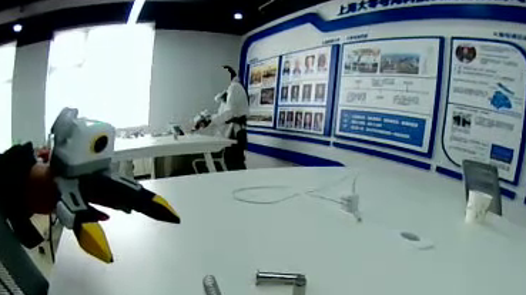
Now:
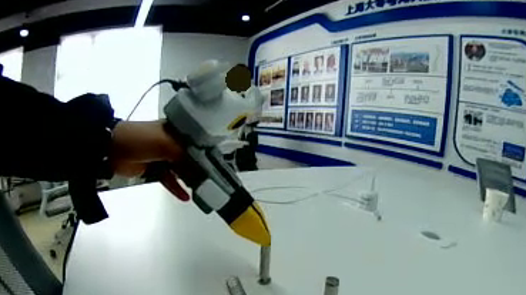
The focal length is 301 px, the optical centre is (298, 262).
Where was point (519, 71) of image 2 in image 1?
[510, 74]
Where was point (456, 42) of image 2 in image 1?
[447, 44]
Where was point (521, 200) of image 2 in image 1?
[508, 201]
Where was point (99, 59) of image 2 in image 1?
[91, 55]
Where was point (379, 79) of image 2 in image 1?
[369, 79]
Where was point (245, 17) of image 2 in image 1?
[238, 15]
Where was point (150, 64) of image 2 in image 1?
[141, 61]
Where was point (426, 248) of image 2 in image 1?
[404, 249]
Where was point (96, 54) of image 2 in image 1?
[88, 50]
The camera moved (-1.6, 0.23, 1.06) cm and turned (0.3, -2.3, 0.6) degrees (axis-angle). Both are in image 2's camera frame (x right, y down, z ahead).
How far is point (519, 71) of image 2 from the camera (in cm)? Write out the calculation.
In image 1: (510, 74)
Lens distortion: too large to triangulate
Estimated depth ≈ 130.9 cm
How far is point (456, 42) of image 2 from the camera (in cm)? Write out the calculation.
In image 1: (447, 44)
Lens distortion: too large to triangulate
Estimated depth ≈ 160.0 cm
